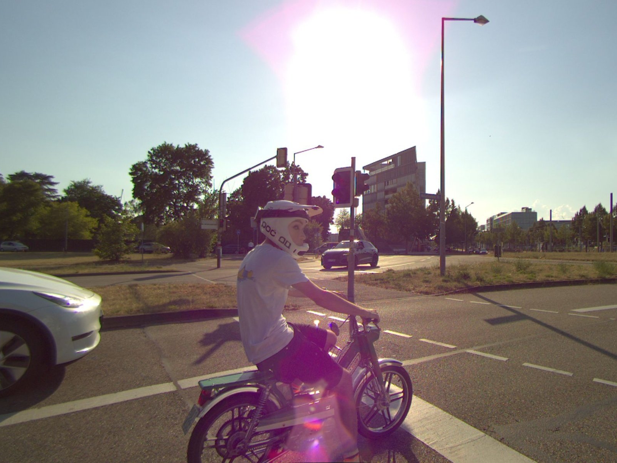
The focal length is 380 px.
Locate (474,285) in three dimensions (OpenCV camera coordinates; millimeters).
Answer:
(4858, 1511, 10815)

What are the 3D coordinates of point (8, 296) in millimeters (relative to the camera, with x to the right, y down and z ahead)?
(-2684, 562, 3586)

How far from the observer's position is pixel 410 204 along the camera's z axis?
74.1 metres

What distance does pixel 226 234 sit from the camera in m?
65.6

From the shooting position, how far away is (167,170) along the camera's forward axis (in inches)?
2742

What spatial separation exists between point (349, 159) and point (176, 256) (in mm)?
25122

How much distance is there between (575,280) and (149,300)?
1325cm

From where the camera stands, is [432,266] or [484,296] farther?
[432,266]

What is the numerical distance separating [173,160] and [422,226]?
46388 mm

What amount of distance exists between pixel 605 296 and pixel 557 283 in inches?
114

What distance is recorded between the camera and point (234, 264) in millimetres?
2359

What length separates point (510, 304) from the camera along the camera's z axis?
7.97 m

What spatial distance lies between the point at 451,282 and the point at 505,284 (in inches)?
79.7

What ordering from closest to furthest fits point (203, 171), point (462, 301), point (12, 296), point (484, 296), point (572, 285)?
1. point (12, 296)
2. point (462, 301)
3. point (484, 296)
4. point (572, 285)
5. point (203, 171)

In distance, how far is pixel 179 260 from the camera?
1076 inches

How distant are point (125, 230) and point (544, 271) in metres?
25.9

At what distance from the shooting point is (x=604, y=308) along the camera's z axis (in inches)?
299

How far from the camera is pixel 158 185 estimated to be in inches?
2839

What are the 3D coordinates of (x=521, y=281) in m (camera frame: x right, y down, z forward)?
(6.84, 1.52, 11.76)

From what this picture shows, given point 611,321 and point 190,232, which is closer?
point 611,321

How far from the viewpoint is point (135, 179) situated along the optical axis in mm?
70627

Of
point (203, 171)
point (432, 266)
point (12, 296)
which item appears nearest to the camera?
point (12, 296)

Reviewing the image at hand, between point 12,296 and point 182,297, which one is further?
point 182,297
